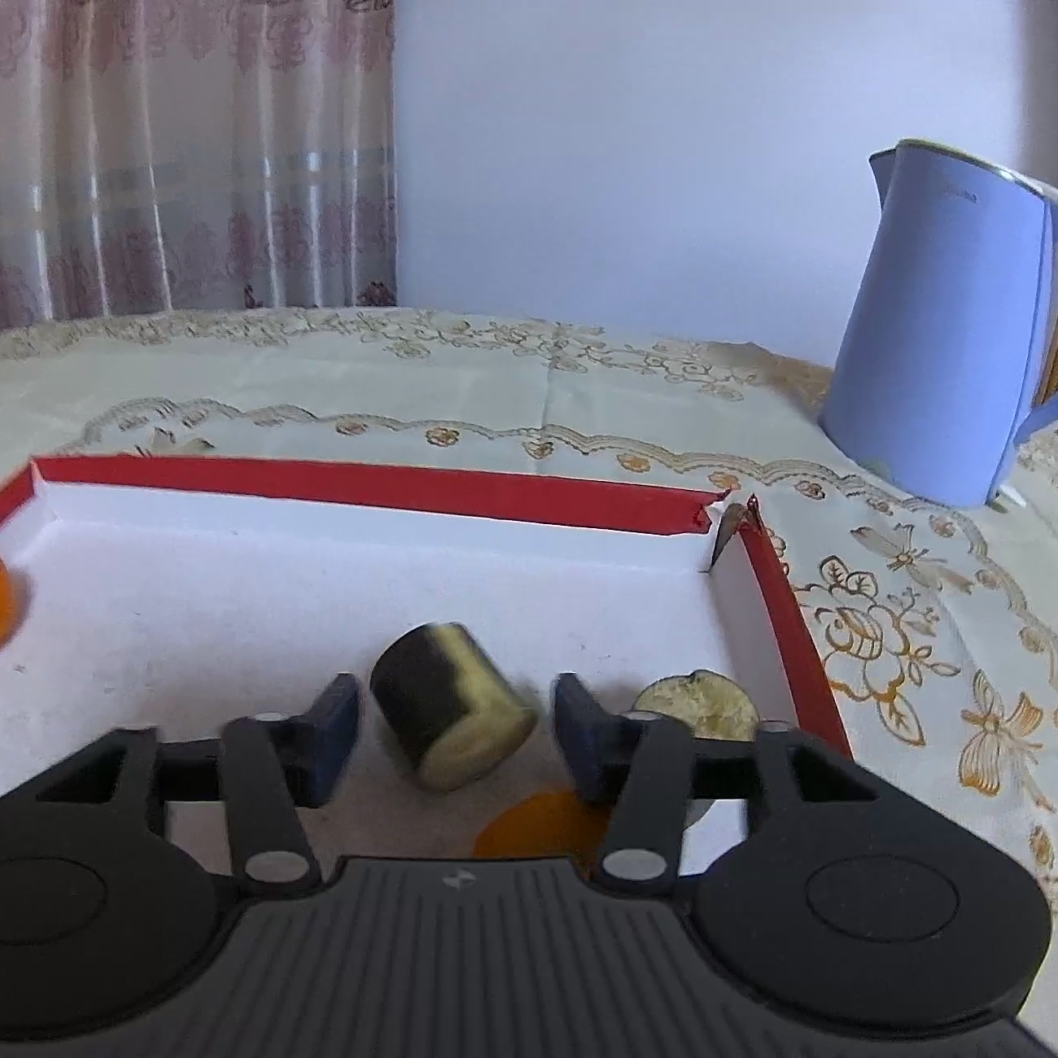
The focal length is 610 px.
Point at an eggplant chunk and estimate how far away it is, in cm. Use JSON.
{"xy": [455, 705], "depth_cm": 12.9}
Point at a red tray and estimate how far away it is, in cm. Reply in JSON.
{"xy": [333, 481], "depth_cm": 23.1}
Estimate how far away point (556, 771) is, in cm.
16.3
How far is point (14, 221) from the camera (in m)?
0.60
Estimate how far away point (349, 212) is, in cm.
110.9
